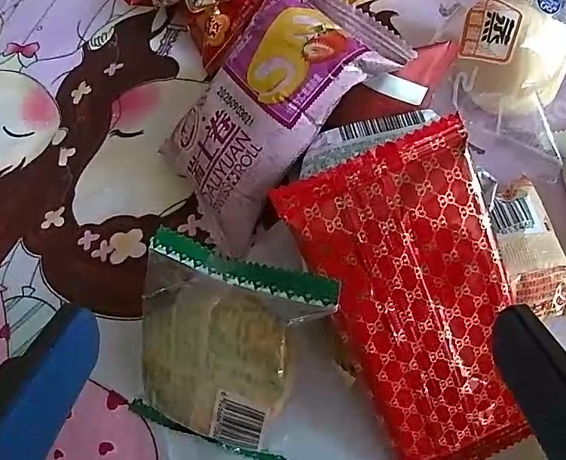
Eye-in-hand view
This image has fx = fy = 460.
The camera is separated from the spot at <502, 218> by 151 millimetres.
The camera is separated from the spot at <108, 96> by 228 millimetres.
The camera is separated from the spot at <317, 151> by 170 millimetres.
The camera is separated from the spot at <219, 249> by 191 millimetres.
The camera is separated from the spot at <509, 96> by 170 millimetres.
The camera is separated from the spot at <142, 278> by 188 millimetres.
